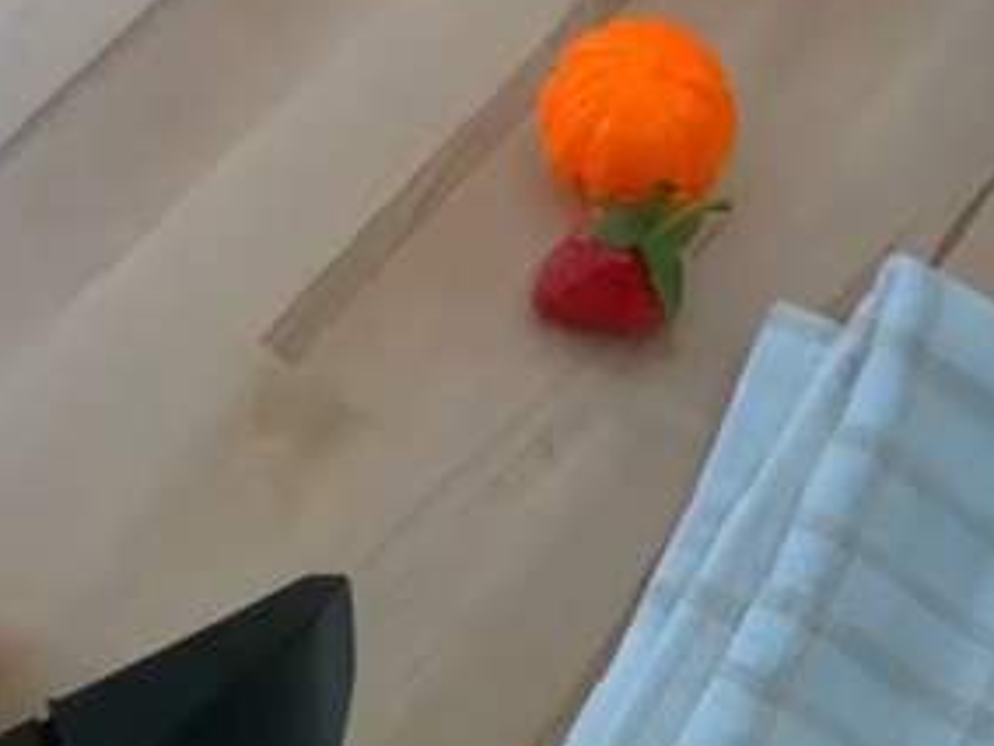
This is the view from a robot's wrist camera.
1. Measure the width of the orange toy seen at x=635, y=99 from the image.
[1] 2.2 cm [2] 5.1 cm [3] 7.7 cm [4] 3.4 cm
[2]
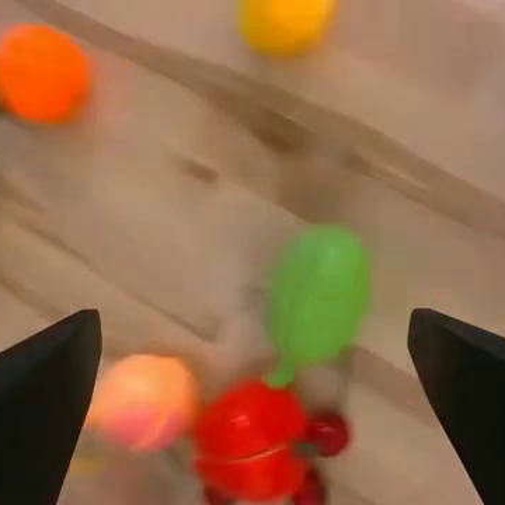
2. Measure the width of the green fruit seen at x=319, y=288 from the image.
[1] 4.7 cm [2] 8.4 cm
[1]
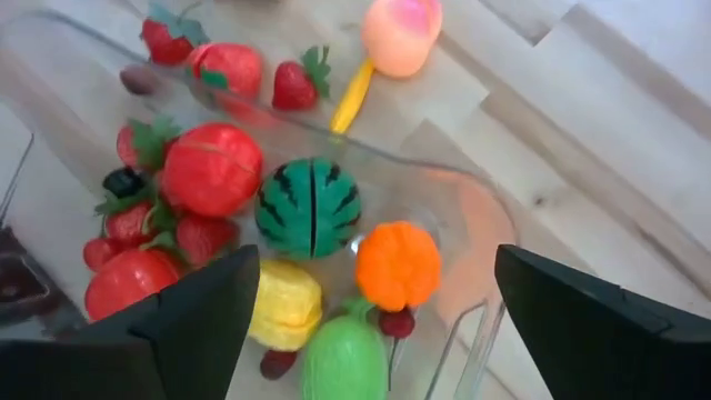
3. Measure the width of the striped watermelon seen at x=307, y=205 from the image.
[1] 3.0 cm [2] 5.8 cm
[2]
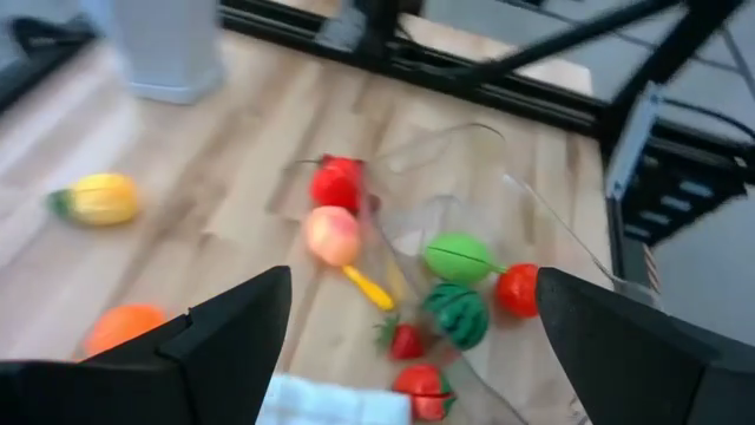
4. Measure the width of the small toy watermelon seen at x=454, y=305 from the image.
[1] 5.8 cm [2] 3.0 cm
[1]
